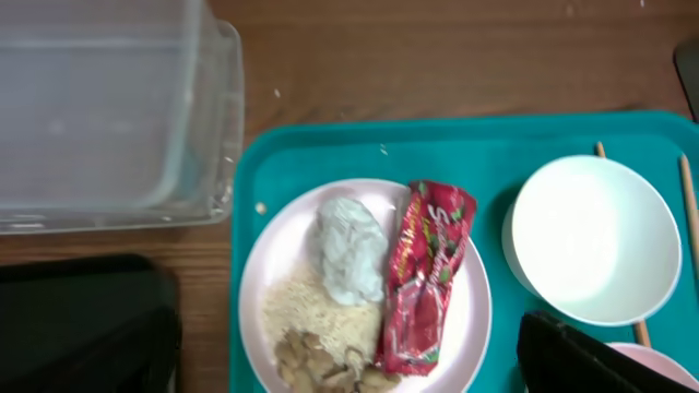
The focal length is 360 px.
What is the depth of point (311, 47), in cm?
33.3
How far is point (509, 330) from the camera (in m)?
0.28
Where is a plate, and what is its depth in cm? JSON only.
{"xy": [271, 253], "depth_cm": 27.9}
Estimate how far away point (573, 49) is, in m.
0.34
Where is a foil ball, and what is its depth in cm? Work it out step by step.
Pixel: (352, 250)
Endpoints: (352, 199), (352, 305)
Apparent size = 305 - 199 = 106 px
Actual size ~ 7.9 cm
Depth = focal length * actual size / apparent size = 360 * 7.9 / 106 = 26.8 cm
